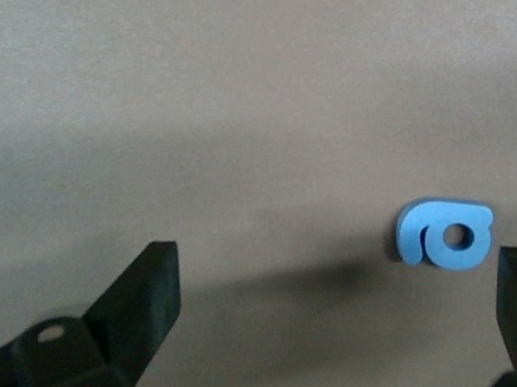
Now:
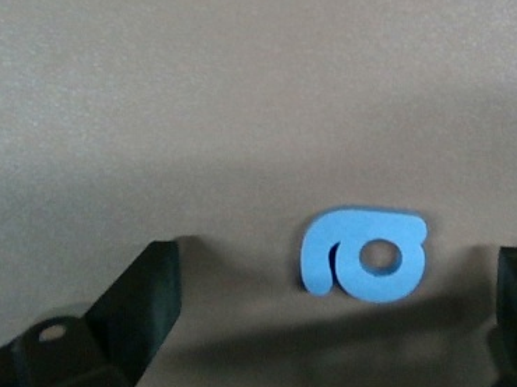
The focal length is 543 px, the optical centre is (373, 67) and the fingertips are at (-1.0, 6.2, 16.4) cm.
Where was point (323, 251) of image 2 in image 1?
[416, 232]
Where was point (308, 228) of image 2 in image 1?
[403, 215]
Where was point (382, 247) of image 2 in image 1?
[458, 229]
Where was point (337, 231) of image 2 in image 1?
[426, 217]
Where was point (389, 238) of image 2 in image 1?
[464, 223]
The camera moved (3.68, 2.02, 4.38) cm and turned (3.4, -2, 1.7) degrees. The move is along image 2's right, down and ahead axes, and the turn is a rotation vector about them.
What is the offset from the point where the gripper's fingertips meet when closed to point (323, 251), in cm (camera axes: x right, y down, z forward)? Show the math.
Same point in image 1: (416, 232)
Lens distortion: small
Corrected for the turn = (416, 232) rotated by (-3.4, 2, -1.7) degrees = (442, 267)
Parallax in x = 442 - 323 = 119 px
Pixels from centre = 442 - 373 = 69 px
Depth = (focal length · move right - pixels from centre · move ahead) / parallax = (543 · 3.68 - 69 · 4.38) / 119 = (1998.24 - 302.22) / 119 = 1696.02 / 119 = 14.3 cm
Right of the camera = (x - centre x) · depth / focal length = (323 - 373) · 14.3 / 543 = -1.3 cm
Down from the camera = (y - centre y) · depth / focal length = (251 - 67) · 14.3 / 543 = 4.8 cm
Offset = (right, down, depth) - fingertips = (-1.3, 4.8, 14.3) - (-1.0, 6.2, 16.4) = (-0.3, -1.4, -2.1) cm
Is that point where the fingertips would close? maybe
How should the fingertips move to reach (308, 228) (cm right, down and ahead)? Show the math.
Same point in image 1: (403, 215)
Lens distortion: small
Corrected for the turn = (403, 215) rotated by (-3.4, 2, -1.7) degrees = (428, 249)
Parallax in x = 428 - 308 = 120 px
Pixels from centre = 428 - 373 = 55 px
Depth = (focal length · move right - pixels from centre · move ahead) / parallax = (543 · 3.68 - 55 · 4.38) / 120 = (1998.24 - 240.9) / 120 = 1757.34 / 120 = 14.6 cm
Right of the camera = (x - centre x) · depth / focal length = (308 - 373) · 14.6 / 543 = -1.7 cm
Down from the camera = (y - centre y) · depth / focal length = (228 - 67) · 14.6 / 543 = 4.3 cm
Offset = (right, down, depth) - fingertips = (-1.7, 4.3, 14.6) - (-1.0, 6.2, 16.4) = (-0.7, -1.9, -1.8) cm
Is that point where the fingertips would close? no
